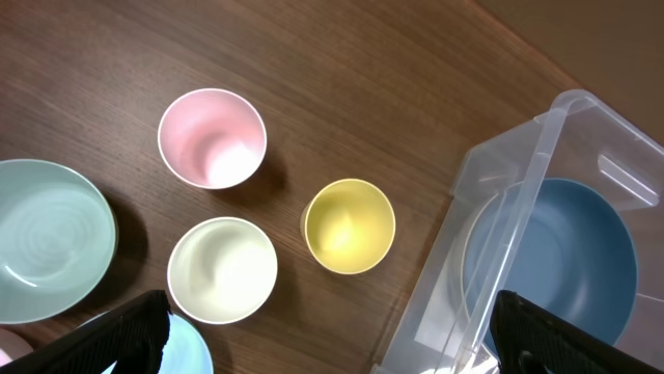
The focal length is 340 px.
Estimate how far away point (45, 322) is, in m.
0.283
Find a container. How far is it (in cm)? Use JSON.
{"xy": [579, 144], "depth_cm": 32.4}
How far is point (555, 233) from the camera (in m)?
0.388
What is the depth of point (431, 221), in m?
0.385
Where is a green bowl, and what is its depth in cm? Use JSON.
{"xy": [58, 232], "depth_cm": 29.0}
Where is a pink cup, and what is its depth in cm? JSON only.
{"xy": [213, 136], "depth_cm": 32.7}
